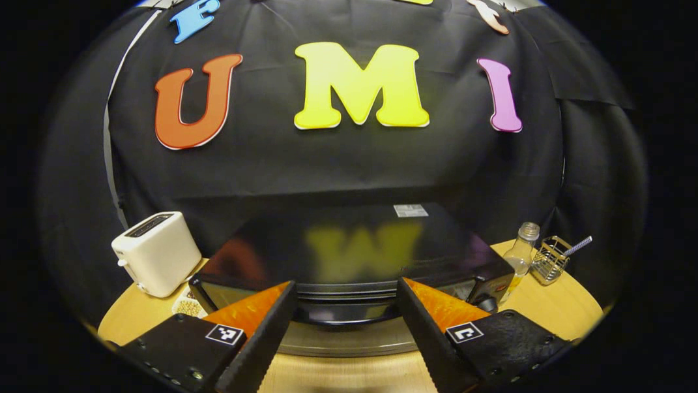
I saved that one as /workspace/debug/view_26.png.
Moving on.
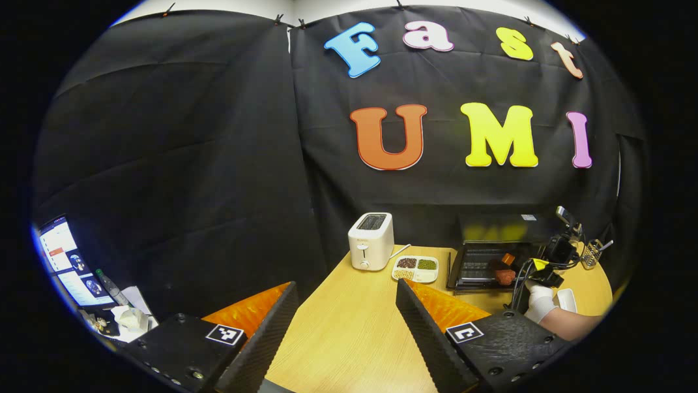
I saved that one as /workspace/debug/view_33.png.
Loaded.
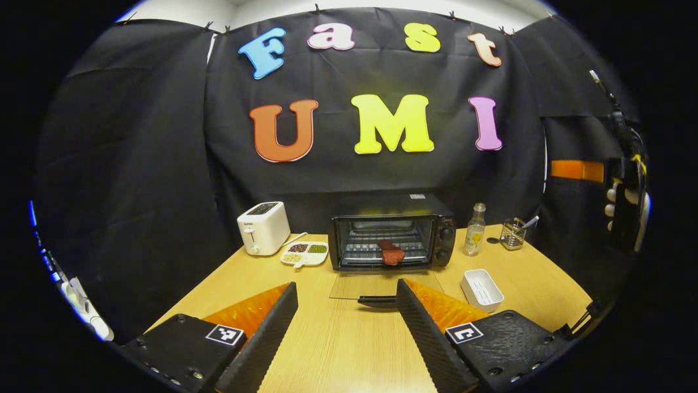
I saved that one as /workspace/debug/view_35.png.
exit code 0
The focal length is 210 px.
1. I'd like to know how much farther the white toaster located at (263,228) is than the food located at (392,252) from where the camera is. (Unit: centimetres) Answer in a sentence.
Measured from the camera, the white toaster located at (263,228) sits behind the food located at (392,252) by 10.0 centimeters.
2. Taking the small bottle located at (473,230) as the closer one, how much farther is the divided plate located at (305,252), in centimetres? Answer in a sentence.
The additional distance from the camera to the divided plate located at (305,252), beyond the small bottle located at (473,230), is 10.7 centimeters.
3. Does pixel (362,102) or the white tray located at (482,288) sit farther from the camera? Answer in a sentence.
Out of pixel (362,102) and the white tray located at (482,288), the one further from the camera is pixel (362,102).
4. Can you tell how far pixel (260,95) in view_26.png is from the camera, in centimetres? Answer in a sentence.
Looking through the camera, pixel (260,95) in view_26.png is about 41.4 centimeters away.
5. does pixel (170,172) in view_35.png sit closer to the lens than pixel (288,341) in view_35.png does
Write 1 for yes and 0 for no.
0
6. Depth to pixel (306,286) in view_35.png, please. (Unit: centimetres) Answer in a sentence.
The distance from the camera to pixel (306,286) in view_35.png comes out to 48.1 centimeters.
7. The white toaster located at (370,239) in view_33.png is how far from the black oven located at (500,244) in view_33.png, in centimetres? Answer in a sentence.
Measured point to point, the black oven located at (500,244) in view_33.png and the white toaster located at (370,239) in view_33.png are 36.3 centimeters apart.
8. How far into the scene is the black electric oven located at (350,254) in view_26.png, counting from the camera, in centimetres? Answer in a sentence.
The distance from the camera to the black electric oven located at (350,254) in view_26.png is 19.0 centimeters.
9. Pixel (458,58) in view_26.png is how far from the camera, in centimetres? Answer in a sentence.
The estimated depth of pixel (458,58) in view_26.png from the camera is 40.9 centimeters.
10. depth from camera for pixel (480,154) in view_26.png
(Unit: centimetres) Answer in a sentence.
The camera is separated from pixel (480,154) in view_26.png by 48.2 centimeters.
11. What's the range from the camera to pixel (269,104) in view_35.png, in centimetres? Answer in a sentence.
From where the picture was taken, pixel (269,104) in view_35.png is about 77.4 centimeters away.
